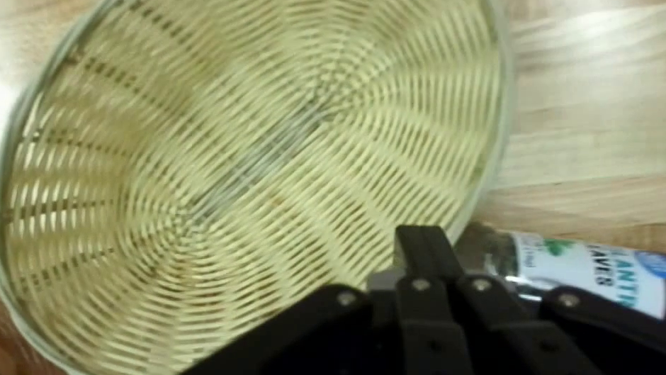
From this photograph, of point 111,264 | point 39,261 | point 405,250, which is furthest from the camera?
point 111,264

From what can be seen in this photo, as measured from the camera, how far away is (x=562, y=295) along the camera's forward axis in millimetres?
120

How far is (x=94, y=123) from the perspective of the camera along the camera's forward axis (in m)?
0.232

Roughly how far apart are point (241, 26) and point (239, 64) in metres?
0.019

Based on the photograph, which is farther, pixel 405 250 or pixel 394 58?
pixel 394 58

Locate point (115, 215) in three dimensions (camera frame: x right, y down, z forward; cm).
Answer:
(-10.6, 1.4, 25.2)

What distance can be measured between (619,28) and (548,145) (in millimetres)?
63

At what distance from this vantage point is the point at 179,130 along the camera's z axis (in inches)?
10.17

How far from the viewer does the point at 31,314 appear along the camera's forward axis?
8.44 inches

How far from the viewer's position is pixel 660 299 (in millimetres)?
215

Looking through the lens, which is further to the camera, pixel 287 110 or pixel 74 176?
pixel 287 110

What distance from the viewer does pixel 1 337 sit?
0.282 metres

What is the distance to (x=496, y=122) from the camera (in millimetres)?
206

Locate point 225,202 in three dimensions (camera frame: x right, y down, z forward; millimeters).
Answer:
(-55, 8, 265)

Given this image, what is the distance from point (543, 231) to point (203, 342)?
179mm

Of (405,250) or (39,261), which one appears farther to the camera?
(39,261)

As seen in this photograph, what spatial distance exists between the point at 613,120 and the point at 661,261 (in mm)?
73

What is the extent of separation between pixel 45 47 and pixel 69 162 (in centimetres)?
6.4

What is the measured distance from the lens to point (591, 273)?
0.220 m

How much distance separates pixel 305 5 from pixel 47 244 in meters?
0.157

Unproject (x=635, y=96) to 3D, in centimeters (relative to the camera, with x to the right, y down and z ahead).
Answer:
(14.8, -4.4, 25.8)

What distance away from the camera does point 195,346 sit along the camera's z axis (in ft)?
0.764

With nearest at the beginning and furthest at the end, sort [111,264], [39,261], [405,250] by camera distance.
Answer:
[405,250], [39,261], [111,264]
